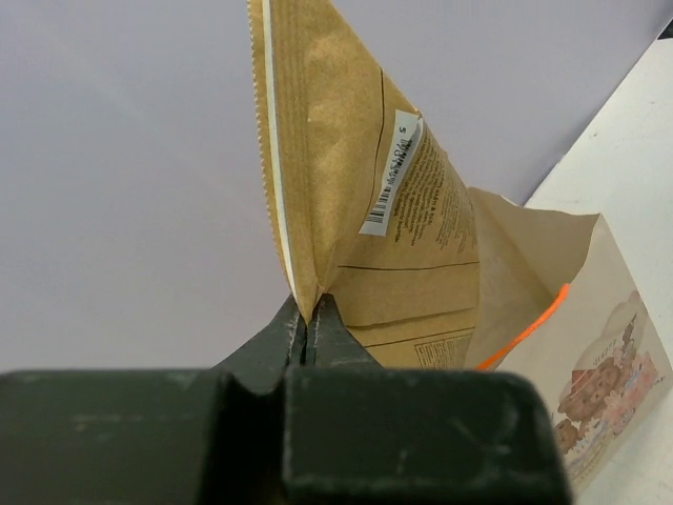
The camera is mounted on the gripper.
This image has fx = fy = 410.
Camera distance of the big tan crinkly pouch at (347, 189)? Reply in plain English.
Relative to the camera, the big tan crinkly pouch at (347, 189) sits at a depth of 121mm.
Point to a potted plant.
There isn't a potted plant in this view.
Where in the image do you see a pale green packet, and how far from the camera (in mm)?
This photo doesn't show any pale green packet.
